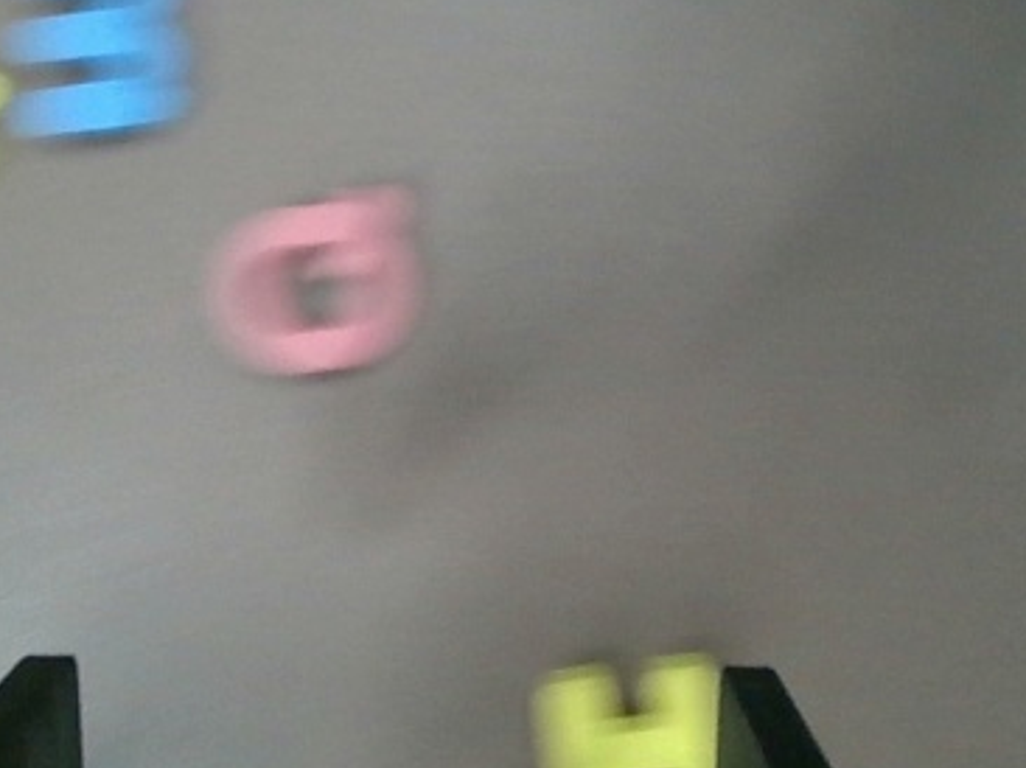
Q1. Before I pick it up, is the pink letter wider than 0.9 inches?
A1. yes

